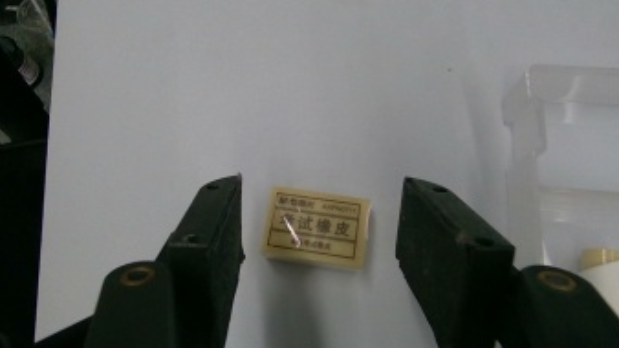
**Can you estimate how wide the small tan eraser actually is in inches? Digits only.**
0.9

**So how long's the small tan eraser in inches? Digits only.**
1.2

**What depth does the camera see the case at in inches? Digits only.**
5.7

